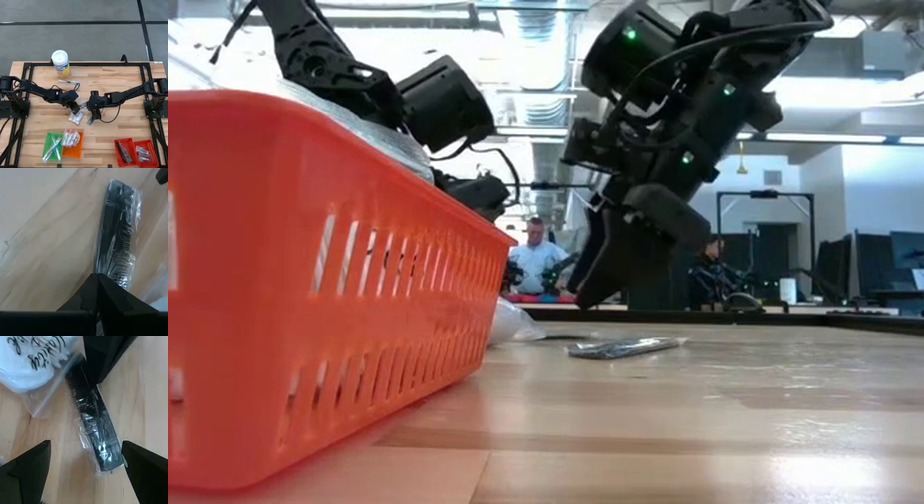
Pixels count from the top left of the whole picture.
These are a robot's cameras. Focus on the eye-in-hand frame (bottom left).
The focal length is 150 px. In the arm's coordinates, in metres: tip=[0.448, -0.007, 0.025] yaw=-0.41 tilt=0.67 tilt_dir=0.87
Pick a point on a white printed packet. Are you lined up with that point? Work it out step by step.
White printed packet: pixel (30, 359)
Where the gripper would land if lowered vertically: (75, 450)
Offset right in the image ≈ -0.045 m
Offset up in the image ≈ 0.072 m
Image right, in the arm's axes = (cos(yaw), sin(yaw)) = (cos(-0.41), sin(-0.41)) = (0.917, -0.399)
Image up, in the arm's axes = (-sin(yaw), cos(yaw)) = (0.399, 0.917)
Move = offset right × image right + offset up × image up = -0.045 × (0.917, -0.399) + 0.072 × (0.399, 0.917) = (-0.013, 0.084) m
New position = tip + move = (0.448, -0.007) + (-0.013, 0.084) = (0.435, 0.077) m
Length of the move = √((-0.013)² + 0.084²) = 0.085 m
Lined up (within 0.02 m)? 0.085 ≥ 0.02, so no
